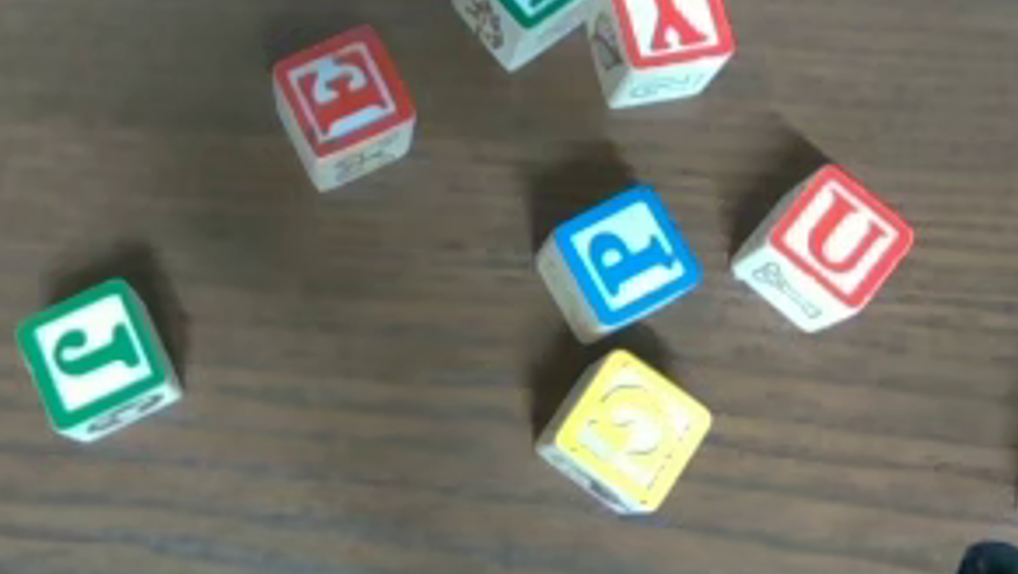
- If you swept your gaze across the photo from one side edge to the other, which edge, right or left, should you start from to reach the green-edged cube @ x=89, y=344 as early as possible?
(A) right
(B) left
- (B)
- Suppose two grippers wait at opposite side edges of the image. Which one, right or left, has the longer reach to the green-edged cube @ x=89, y=344?
(A) right
(B) left
- (A)
